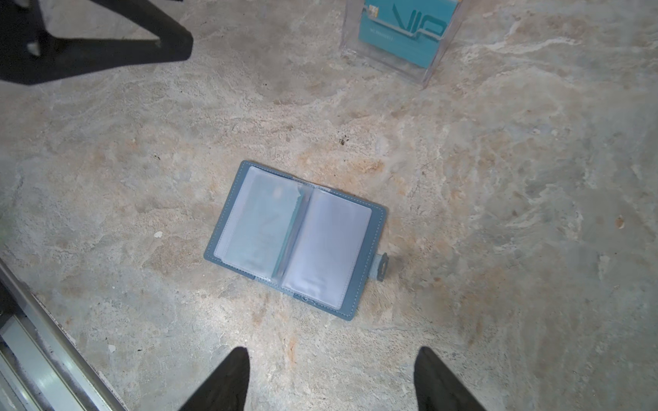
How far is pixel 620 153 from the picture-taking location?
24.9 cm

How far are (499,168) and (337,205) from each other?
164mm

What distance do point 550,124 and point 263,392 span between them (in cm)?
36.7

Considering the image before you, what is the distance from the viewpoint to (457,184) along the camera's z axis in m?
0.26

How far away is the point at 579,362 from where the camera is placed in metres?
0.21

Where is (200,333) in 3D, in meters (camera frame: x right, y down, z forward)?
(-0.125, 0.116, 0.245)

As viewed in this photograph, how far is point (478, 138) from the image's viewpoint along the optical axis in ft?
0.87

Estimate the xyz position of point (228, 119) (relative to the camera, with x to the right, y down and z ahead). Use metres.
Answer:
(-0.117, -0.091, 0.298)

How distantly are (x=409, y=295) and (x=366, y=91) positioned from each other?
0.675ft

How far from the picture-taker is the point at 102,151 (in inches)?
11.99

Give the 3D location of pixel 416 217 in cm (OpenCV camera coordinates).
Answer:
(8.5, 1.2, 25.2)

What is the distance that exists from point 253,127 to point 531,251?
302 millimetres

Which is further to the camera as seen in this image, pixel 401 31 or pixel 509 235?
pixel 401 31

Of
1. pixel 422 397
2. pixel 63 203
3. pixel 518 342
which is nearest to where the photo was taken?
pixel 422 397

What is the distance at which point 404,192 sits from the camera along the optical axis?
259 millimetres

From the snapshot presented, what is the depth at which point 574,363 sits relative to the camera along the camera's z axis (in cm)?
21.2

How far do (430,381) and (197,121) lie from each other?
1.063ft

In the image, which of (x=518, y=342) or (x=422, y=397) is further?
(x=518, y=342)

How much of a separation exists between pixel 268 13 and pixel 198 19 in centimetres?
9.2

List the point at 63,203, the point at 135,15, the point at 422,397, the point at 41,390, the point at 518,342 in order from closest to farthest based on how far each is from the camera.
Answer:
the point at 422,397, the point at 135,15, the point at 518,342, the point at 41,390, the point at 63,203

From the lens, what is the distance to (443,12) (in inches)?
9.67

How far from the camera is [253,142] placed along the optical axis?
0.29m

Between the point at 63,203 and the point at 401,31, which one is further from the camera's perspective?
the point at 63,203
